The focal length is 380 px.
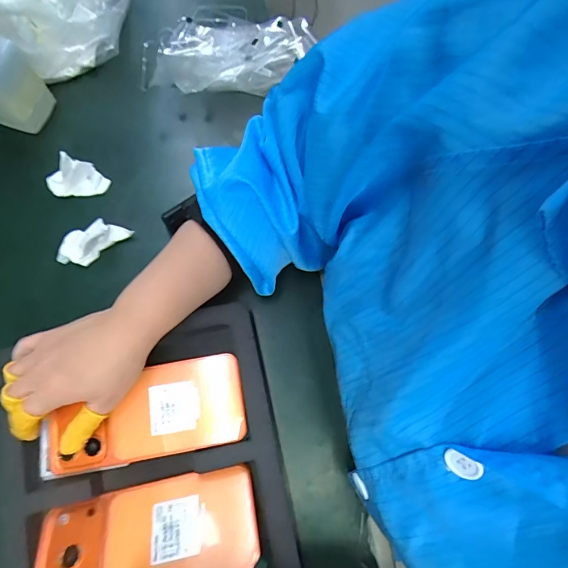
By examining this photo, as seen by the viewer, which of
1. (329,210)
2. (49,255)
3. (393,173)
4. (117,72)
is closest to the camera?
(393,173)

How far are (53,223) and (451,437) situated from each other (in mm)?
413

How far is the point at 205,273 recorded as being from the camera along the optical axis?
0.311 metres

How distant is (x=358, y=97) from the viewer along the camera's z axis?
21.8 cm

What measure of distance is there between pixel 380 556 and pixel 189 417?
0.681ft

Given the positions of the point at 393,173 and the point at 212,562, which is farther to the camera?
the point at 212,562

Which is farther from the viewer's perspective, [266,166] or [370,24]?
[266,166]

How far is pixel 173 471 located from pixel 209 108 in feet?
1.262

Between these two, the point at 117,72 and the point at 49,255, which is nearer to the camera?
the point at 49,255

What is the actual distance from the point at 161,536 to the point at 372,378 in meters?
0.203

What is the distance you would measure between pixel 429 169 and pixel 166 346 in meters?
0.263

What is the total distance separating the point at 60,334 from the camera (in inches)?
11.72

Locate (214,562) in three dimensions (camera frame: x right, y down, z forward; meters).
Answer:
(-0.051, 0.204, 0.274)

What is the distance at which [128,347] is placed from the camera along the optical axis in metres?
0.294

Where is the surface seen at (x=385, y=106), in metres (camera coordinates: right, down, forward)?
(0.058, -0.100, 0.213)

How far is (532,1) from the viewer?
0.481 feet

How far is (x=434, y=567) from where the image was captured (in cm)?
22.4

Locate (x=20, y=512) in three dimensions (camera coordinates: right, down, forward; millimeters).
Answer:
(-205, 178, 292)

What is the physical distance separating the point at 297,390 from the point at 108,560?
0.208 meters

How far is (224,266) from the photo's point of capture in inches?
12.60

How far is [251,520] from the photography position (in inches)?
11.45

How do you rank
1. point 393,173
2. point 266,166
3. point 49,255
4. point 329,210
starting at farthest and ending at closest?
point 49,255, point 266,166, point 329,210, point 393,173

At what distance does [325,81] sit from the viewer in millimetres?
224
